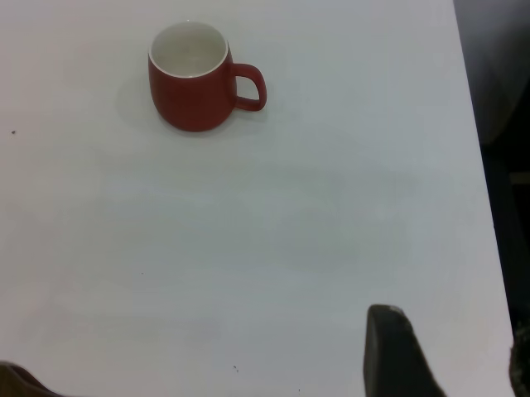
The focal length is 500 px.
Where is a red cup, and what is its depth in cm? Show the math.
Location: (183, 78)
Edges: (182, 22), (221, 122)
Size in pixels = √((221 - 182)² + (122 - 22)²) = 107 px
Actual size ≈ 10.9 cm
Depth = focal length × actual size / size in pixels = 500 × 10.9 / 107 = 50.9 cm
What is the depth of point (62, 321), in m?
0.452
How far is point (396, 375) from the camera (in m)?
0.093
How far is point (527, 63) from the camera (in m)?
0.795
